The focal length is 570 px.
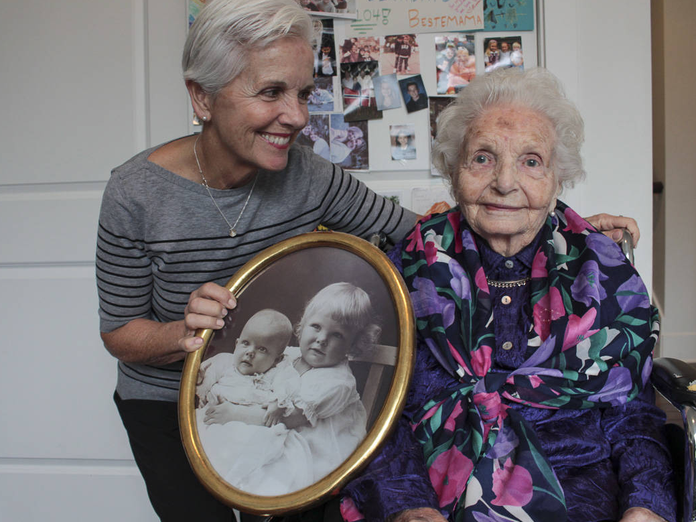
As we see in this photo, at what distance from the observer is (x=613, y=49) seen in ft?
5.94

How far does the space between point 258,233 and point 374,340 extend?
0.47 m

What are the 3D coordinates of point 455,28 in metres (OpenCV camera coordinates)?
(0.35, -0.76, 1.85)

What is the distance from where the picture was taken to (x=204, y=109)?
126cm

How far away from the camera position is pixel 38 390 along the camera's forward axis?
6.81 feet

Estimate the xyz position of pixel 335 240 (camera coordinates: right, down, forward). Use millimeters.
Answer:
(-23, -38, 1087)

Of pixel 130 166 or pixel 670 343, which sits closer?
pixel 130 166

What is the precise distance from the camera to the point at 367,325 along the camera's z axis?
39.5 inches

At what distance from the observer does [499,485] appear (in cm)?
102

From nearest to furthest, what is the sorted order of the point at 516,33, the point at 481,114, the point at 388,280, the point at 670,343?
the point at 388,280 → the point at 481,114 → the point at 516,33 → the point at 670,343

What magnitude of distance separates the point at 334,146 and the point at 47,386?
134 centimetres

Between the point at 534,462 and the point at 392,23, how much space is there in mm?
1435

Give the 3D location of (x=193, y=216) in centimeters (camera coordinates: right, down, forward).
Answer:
(-35, -10, 131)

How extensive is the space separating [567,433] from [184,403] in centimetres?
73

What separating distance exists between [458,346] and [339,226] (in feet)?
1.57

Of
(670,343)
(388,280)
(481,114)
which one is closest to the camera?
(388,280)

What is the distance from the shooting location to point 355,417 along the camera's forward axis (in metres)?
0.95

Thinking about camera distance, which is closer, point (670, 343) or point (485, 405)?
point (485, 405)

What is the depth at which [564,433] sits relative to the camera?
3.53 ft

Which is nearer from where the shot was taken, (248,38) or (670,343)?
(248,38)

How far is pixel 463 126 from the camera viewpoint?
1232 millimetres

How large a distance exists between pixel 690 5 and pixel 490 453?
174 inches

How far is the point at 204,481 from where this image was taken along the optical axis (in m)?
0.99
